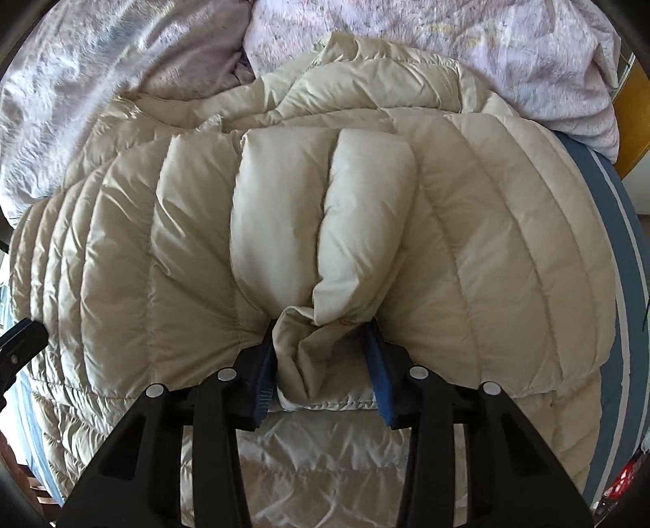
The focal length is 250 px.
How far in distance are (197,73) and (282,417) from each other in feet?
0.967

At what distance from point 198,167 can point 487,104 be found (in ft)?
0.757

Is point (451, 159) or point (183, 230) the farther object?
point (451, 159)

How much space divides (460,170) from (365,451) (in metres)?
0.177

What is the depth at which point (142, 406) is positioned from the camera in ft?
0.186

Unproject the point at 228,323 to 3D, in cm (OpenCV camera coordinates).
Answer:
(-4.6, 2.7, 11.3)

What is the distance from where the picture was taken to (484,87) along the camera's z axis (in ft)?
0.495

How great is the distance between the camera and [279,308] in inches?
4.35

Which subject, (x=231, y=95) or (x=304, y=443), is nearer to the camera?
(x=304, y=443)

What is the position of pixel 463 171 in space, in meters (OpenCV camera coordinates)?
(0.096, -0.066, 0.143)

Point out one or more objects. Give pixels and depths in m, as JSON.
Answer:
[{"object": "jacket", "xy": [325, 227], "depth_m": 0.101}]

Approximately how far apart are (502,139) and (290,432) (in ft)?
0.812

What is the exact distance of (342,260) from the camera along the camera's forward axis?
9.5 cm

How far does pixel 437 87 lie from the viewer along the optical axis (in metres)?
0.148

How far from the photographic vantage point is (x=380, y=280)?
10.2 centimetres

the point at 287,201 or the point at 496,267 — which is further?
the point at 496,267

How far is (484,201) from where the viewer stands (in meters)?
0.135

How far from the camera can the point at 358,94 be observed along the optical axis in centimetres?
15.3
